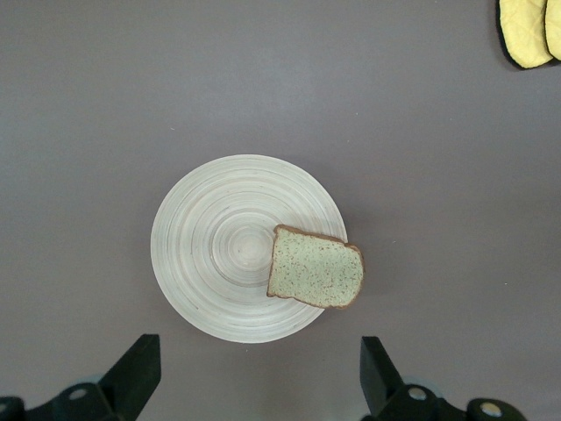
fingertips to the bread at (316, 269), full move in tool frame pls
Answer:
You'd move 60 mm right, 51 mm down and 342 mm forward.
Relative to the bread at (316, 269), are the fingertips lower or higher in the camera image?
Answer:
In the camera image, the fingertips appear lower than the bread at (316, 269).
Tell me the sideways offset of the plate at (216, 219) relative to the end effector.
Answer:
Should be 94 mm left.
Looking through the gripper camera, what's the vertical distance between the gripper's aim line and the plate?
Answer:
21 mm up.
